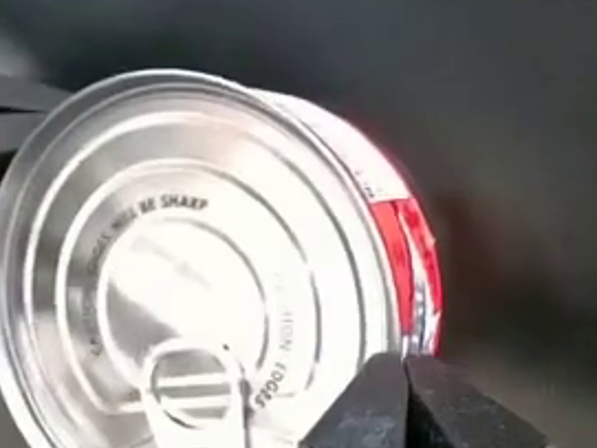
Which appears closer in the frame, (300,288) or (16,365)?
(300,288)

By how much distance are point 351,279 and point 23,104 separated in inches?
3.18

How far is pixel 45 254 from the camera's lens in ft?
0.433

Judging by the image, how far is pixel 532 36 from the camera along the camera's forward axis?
0.130 m

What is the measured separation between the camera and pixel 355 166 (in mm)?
114

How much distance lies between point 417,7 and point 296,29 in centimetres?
2.6

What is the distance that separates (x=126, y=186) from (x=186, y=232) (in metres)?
0.014

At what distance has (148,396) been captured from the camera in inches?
4.90

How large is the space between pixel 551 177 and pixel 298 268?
0.170ft

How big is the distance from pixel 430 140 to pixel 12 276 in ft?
0.271

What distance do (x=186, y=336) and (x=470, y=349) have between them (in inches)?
2.21

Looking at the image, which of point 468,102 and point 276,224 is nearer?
point 276,224

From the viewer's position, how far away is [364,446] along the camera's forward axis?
7.2 centimetres

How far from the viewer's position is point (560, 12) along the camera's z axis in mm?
127

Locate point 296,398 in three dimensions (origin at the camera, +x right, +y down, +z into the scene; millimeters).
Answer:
(0, 28, 114)

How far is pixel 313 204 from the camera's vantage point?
11.2 centimetres

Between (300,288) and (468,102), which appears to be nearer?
(300,288)

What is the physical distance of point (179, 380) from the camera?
122mm

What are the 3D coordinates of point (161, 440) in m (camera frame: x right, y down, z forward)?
(-0.023, 0.037, 0.123)

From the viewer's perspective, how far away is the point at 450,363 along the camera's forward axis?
0.141 metres

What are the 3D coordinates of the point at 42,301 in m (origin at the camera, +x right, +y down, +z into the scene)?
(-0.047, 0.014, 0.133)
